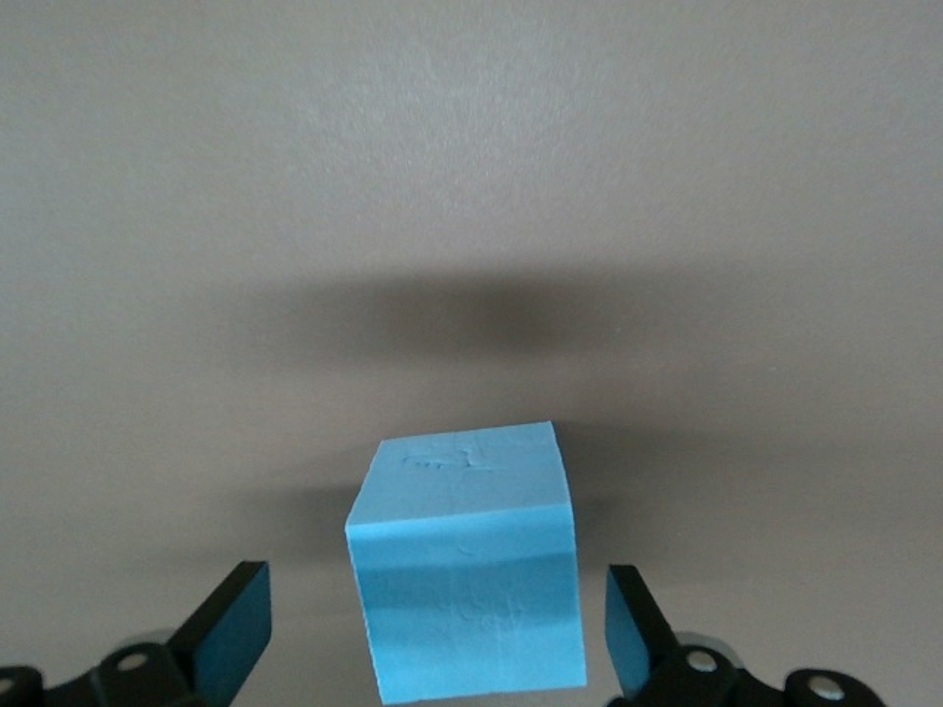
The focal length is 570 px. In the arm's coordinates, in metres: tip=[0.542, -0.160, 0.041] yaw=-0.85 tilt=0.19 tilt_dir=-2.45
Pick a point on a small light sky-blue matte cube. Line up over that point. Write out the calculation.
Small light sky-blue matte cube: pixel (467, 560)
Going straight down, the gripper lands at: (440, 575)
Gap right in the picture: about 0.009 m
Gap up in the picture: about 0.019 m
Picture right, in the arm's axes = (cos(yaw), sin(yaw)) = (cos(-0.85), sin(-0.85)) = (0.660, -0.751)
Picture up, in the arm's axes = (-sin(yaw), cos(yaw)) = (0.751, 0.660)
Move = gap right * picture right + gap up * picture up = 0.009 * (0.660, -0.751) + 0.019 * (0.751, 0.660) = (0.020, 0.006) m
Target = tip + move = (0.542, -0.160) + (0.020, 0.006) = (0.562, -0.154) m
Length of the move = sqrt(0.020^2 + 0.006^2) = 0.021 m
Lined up to begin with (within 0.02 m)? 0.021 >= 0.02, so no
